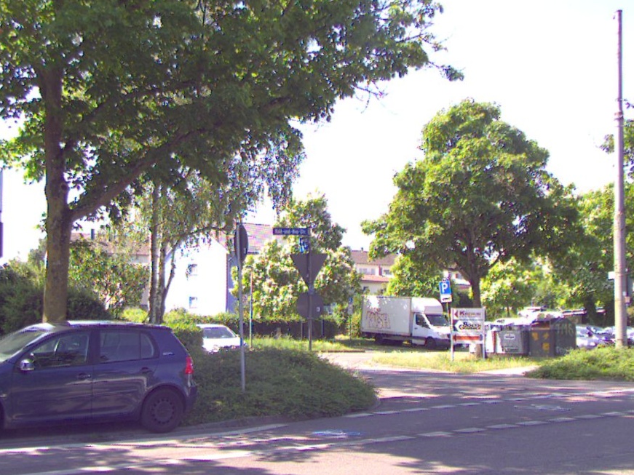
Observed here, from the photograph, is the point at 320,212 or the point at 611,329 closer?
the point at 611,329

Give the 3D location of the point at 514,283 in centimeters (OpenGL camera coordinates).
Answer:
(1495, -352, -5862)

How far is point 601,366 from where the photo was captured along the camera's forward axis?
21718 millimetres

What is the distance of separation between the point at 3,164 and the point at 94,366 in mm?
7230

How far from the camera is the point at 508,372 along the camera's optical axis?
20745mm

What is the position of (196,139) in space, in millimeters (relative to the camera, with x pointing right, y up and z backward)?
(-1902, 1468, -11164)

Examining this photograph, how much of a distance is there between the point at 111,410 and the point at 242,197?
13.4 m

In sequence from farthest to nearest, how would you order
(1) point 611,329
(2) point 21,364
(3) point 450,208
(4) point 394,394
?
(3) point 450,208 > (1) point 611,329 > (4) point 394,394 > (2) point 21,364

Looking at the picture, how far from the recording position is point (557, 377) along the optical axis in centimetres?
1882

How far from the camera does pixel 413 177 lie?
28.4 m

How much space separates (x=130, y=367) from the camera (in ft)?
30.9

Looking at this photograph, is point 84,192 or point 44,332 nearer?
point 44,332

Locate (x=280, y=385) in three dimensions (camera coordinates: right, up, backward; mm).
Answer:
(-615, -2357, -11836)

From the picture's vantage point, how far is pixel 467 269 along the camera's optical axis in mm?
30121

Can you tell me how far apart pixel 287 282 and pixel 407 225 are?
1563 centimetres

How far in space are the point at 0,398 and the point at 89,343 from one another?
4.72 feet

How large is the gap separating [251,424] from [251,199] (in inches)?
476

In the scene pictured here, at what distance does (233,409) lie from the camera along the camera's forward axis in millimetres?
10813

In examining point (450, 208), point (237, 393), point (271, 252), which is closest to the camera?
point (237, 393)

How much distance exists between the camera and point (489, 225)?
32.9 metres

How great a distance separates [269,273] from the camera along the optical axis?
146 feet

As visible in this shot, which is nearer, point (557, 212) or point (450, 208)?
point (450, 208)

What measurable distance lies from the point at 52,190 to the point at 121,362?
4144 millimetres
